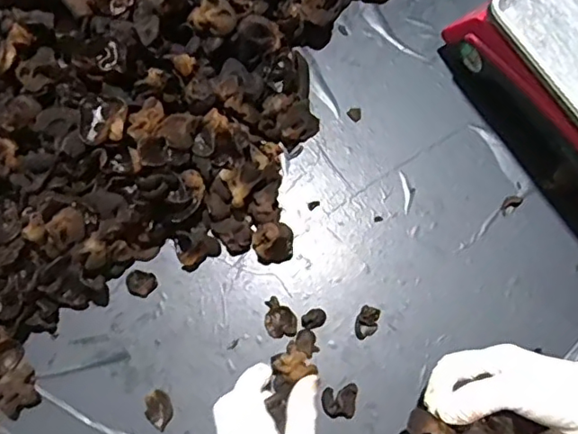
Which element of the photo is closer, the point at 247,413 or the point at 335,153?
the point at 247,413

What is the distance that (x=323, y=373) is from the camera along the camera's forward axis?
1.618 ft

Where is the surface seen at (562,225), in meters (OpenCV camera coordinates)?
(0.253, 0.008, 0.535)

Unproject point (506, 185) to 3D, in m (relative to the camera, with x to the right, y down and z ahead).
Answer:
(0.205, -0.029, 0.542)

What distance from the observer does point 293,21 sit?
0.551 meters

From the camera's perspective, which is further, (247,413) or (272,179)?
(272,179)

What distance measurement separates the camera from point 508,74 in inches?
19.48

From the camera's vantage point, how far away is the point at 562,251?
0.530 m

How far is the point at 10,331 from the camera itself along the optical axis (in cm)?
47.9

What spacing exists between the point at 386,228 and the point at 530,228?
0.440 feet

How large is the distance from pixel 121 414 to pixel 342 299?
0.213 metres

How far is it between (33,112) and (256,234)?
8.61 inches

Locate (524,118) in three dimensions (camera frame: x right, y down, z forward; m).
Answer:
(0.214, -0.090, 0.525)

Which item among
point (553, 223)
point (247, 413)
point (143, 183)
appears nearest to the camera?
point (247, 413)

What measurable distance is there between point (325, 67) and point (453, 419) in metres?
0.346

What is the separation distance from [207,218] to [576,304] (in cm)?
33.9

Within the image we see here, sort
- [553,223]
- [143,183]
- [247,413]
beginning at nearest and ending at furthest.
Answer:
1. [247,413]
2. [143,183]
3. [553,223]

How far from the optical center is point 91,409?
1.582 ft

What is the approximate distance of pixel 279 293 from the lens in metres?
0.510

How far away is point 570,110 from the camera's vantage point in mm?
457

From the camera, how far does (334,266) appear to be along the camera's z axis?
519mm

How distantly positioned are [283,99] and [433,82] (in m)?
0.155

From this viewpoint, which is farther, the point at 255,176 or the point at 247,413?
the point at 255,176
